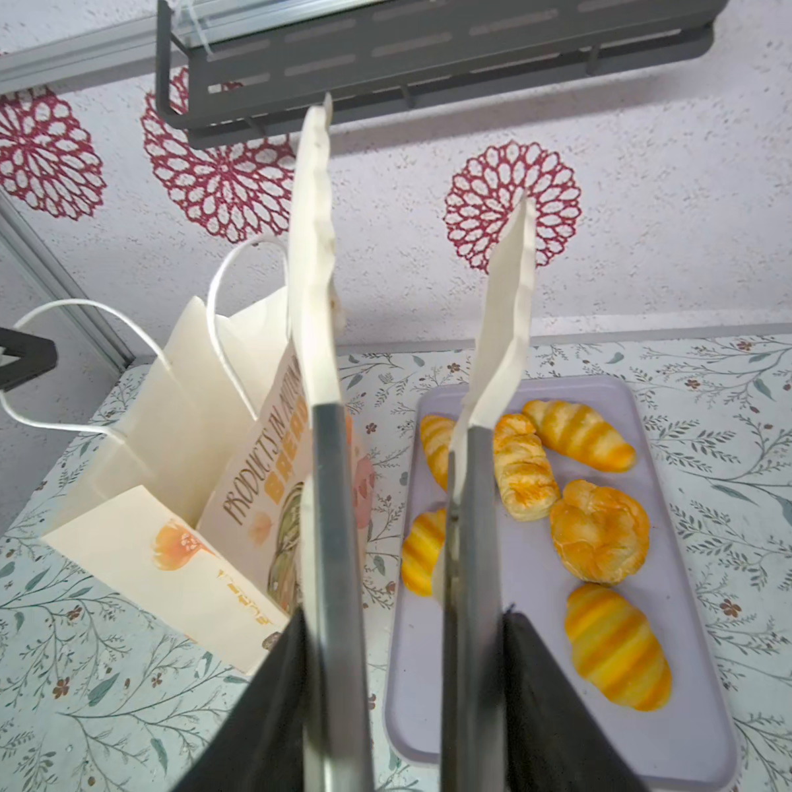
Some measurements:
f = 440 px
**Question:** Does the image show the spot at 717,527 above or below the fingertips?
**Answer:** Above.

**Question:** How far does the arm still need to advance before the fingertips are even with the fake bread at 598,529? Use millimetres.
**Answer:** 240 millimetres.

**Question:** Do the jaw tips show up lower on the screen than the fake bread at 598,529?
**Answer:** Yes.

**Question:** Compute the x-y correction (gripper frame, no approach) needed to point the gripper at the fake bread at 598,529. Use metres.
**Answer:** Right 0.173 metres, down 0.202 metres.

